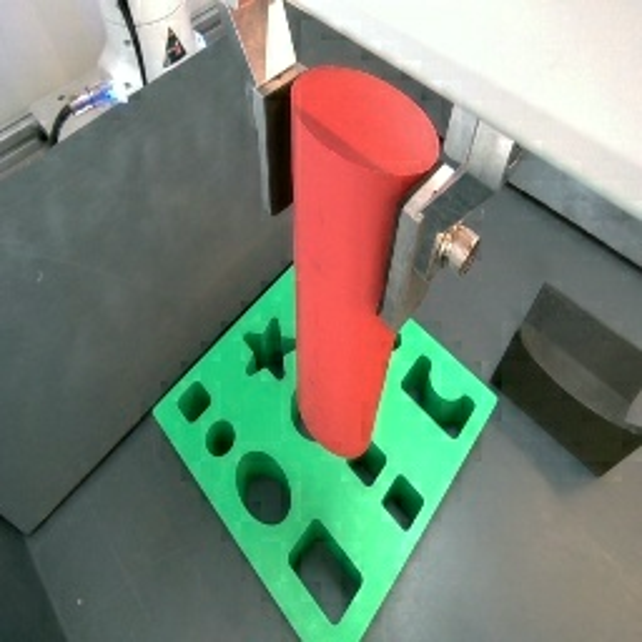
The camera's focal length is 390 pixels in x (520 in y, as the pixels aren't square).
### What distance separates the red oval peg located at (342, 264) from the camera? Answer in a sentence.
In this image, the depth of the red oval peg located at (342, 264) is roughly 5.5 inches.

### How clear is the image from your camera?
It is well lit but low in resolution, so fine details look a little soft.

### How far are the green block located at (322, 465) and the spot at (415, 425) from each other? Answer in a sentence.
The green block located at (322, 465) and the spot at (415, 425) are 3.5 inches apart.

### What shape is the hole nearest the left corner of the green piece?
It is a small square with rounded corners.

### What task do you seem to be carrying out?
Inserting a peg into a shape-sorting board.

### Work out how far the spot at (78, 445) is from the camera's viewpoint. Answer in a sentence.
From where the picture was taken, the spot at (78, 445) is about 15.0 inches away.

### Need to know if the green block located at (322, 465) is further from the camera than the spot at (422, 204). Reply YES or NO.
YES

